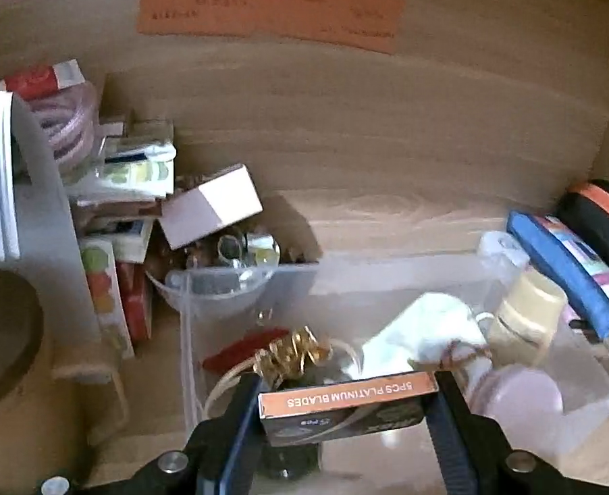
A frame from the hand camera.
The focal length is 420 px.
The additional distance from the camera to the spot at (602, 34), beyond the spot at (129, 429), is 3.9 in.
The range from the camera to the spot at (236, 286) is 11.1 in.
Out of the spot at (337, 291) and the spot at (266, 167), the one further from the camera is the spot at (266, 167).
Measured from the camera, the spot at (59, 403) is 6.8 in away.
